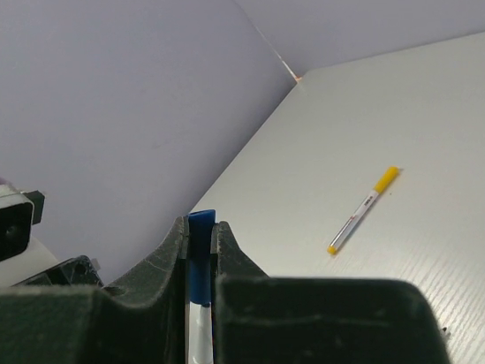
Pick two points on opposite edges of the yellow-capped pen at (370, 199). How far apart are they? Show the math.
True size ≈ 14.1 cm
Endpoints: (329, 252), (396, 167)
Apparent size = √((396 − 329)² + (252 − 167)²) = 108 px
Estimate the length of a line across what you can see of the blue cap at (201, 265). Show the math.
True size ≈ 4.2 cm
Endpoints: (201, 211), (201, 304)
Apparent size = 304 − 211 = 93 px
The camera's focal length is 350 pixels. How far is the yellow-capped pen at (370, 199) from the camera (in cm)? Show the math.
Distance = focal length × true size / apparent size = 350 × 14.1 / 108 = 45.7 cm
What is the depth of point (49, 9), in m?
0.657
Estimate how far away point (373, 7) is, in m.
0.613
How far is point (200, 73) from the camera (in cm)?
81.4
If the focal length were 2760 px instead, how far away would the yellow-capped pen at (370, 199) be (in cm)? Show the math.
Distance = focal length × true size / apparent size = 2760 × 14.1 / 108 = 360.3 cm
